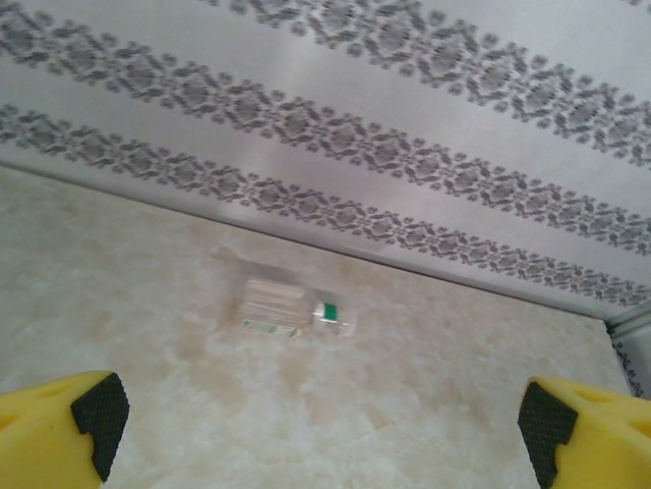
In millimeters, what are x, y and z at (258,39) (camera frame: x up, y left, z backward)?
(209, 60, -400)

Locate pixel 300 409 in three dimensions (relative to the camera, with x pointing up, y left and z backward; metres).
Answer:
(-0.200, 0.023, -0.496)

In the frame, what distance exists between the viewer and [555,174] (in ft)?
1.71

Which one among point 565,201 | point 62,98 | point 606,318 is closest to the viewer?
point 62,98

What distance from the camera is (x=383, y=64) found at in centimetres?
41.4

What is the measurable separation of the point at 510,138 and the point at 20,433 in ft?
1.72

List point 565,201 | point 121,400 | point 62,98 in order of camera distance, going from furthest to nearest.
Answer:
point 565,201 → point 62,98 → point 121,400

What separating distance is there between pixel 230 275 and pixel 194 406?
181 mm

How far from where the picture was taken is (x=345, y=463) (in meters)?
0.48

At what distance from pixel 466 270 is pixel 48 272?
63.0 cm

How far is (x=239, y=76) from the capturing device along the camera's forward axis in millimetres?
434

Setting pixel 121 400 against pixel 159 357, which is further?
pixel 159 357

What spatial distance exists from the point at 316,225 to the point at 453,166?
21.9 cm

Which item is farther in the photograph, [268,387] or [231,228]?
[231,228]

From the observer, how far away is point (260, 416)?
476 mm

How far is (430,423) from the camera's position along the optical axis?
54.4cm

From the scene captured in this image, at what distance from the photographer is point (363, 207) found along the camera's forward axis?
59.0cm

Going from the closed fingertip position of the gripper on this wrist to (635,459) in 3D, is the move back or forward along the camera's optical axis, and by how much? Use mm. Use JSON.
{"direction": "back", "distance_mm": 32}

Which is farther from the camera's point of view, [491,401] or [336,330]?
[491,401]

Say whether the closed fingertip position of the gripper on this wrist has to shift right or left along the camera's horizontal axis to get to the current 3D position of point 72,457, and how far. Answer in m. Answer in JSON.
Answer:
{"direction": "left", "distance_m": 0.048}

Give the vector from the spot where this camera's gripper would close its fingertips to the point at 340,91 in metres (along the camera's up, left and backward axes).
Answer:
(0.207, -0.023, -0.348)

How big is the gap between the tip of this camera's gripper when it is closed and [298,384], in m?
0.44

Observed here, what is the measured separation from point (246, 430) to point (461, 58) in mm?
468

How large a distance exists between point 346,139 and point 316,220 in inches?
6.25

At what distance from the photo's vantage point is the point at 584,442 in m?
0.07

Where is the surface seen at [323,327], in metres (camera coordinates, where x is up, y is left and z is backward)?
(-0.113, -0.007, -0.569)

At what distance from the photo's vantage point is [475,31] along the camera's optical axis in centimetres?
38.2
